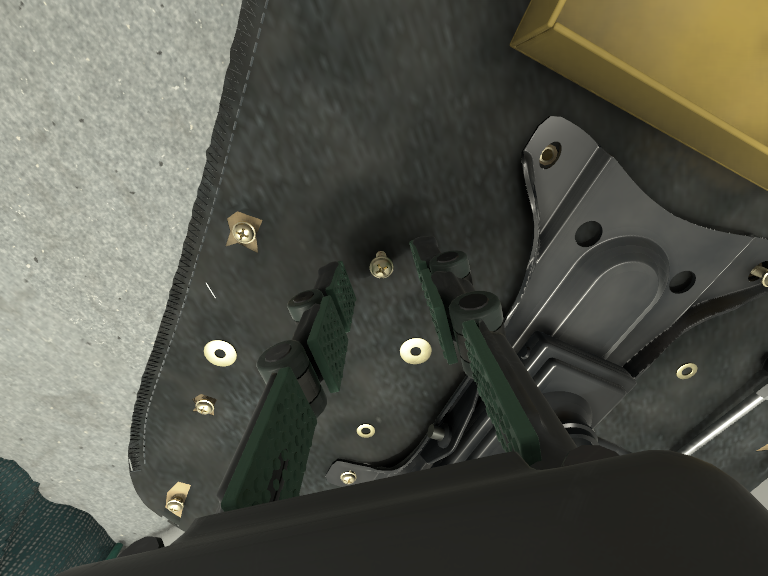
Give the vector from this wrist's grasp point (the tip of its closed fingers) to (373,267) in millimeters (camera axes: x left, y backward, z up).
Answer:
(5, -18, 11)

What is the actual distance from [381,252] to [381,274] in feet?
0.07

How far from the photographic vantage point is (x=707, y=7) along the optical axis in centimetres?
15.8

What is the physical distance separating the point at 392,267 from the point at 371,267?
0.037ft

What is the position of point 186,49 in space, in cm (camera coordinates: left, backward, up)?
(35.8, -64.6, 43.3)

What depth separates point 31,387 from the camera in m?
0.97

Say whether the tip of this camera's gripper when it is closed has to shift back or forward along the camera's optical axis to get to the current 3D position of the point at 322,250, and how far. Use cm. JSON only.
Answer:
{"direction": "forward", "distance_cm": 3.7}

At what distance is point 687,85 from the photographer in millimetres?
171

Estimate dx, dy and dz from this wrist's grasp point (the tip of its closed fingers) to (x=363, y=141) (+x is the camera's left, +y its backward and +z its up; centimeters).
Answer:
(1.0, -1.1, 7.5)

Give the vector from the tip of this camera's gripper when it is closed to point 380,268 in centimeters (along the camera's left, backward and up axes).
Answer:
(0.1, -2.0, 1.0)

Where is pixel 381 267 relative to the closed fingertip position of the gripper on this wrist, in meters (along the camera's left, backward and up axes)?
(0.001, -0.020, 0.011)

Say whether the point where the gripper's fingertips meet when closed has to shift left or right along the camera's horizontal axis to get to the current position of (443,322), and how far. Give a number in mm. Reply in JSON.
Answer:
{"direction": "right", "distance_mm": 21}

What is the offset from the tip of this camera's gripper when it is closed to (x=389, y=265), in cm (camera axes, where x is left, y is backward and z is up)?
(-0.4, -1.7, 1.2)

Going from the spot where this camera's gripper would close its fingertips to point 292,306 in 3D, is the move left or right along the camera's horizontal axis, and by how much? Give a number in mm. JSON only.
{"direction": "left", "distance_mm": 37}

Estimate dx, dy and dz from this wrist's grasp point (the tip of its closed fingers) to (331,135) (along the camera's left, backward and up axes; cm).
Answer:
(2.6, -1.0, 7.7)

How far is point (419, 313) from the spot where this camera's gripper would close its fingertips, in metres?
0.06

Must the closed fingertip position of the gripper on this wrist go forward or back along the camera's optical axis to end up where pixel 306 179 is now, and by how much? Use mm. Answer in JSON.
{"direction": "forward", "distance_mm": 19}

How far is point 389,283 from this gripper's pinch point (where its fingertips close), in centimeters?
4.6

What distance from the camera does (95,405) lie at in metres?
1.00
